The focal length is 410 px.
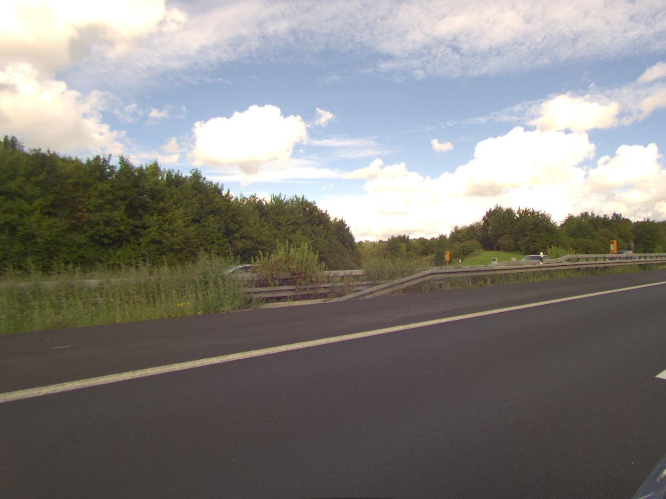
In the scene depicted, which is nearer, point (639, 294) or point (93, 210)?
point (639, 294)

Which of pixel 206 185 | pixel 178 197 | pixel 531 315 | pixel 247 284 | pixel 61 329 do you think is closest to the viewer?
pixel 61 329

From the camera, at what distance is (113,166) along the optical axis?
138 ft

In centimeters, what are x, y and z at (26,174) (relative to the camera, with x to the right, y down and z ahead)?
(-2626, -617, 3658)

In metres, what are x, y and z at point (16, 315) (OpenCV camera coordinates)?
(-6.17, 1.24, 8.36)

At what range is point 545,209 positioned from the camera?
70808mm

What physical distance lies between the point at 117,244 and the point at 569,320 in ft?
135

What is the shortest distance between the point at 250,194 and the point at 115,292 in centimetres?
5217

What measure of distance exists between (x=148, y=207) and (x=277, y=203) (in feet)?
68.9

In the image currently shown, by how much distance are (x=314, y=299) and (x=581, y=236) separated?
3088 inches

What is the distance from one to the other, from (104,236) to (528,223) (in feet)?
213

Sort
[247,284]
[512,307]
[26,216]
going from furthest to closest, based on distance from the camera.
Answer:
[26,216] → [247,284] → [512,307]

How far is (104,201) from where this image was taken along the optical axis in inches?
1570

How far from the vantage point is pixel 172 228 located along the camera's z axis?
143ft

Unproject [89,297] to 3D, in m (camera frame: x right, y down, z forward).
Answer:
(-5.50, 1.03, 9.63)

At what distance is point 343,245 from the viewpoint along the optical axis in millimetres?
70706

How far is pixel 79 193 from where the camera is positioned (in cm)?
3906

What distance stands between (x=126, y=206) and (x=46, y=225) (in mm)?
7553

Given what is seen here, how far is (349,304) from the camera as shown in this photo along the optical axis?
10.3 meters

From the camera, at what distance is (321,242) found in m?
61.7

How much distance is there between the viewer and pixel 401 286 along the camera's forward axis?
43.1 ft

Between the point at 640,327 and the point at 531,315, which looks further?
the point at 531,315

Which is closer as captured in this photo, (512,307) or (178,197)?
(512,307)
